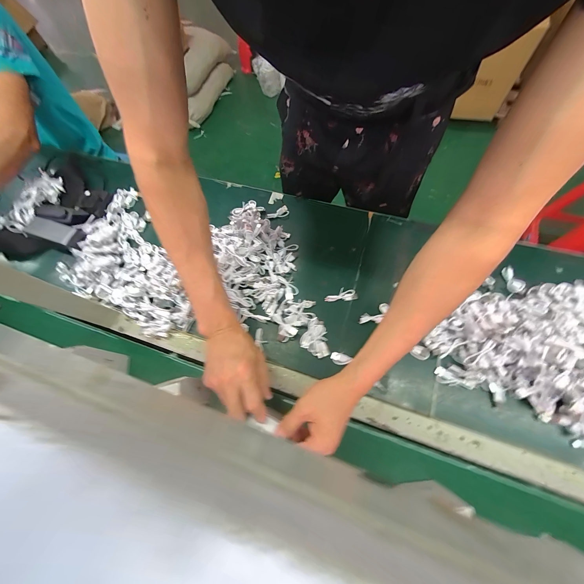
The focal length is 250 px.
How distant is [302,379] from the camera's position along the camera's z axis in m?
0.47

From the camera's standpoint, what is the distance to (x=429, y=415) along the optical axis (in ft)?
1.42

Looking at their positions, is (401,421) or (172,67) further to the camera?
(401,421)

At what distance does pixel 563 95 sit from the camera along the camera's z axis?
18.5 centimetres

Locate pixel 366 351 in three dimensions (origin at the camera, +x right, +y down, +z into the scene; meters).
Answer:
(0.100, 0.081, 0.339)

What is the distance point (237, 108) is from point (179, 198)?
7.069 ft

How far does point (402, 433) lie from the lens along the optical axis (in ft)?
1.40

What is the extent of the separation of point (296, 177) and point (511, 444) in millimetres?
705

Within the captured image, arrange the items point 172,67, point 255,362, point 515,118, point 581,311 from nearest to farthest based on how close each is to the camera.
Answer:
point 515,118 < point 172,67 < point 255,362 < point 581,311

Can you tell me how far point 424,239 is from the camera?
0.57 meters

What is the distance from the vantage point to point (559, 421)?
40.7cm

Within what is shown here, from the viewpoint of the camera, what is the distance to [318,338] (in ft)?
1.59

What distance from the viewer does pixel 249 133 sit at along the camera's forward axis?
1.92m

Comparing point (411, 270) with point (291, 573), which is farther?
point (291, 573)

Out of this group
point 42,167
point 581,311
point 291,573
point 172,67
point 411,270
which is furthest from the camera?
point 42,167

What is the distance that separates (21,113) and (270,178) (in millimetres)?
1291

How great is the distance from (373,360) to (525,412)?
0.33m

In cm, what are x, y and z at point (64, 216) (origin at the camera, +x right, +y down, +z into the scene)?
(-57.4, -19.1, 63.6)

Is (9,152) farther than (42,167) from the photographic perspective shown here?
No

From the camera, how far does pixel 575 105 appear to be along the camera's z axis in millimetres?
185

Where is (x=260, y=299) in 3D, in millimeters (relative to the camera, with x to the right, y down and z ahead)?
(-65, 15, 526)

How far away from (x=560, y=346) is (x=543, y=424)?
133 mm

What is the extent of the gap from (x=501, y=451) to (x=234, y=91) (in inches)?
104.15
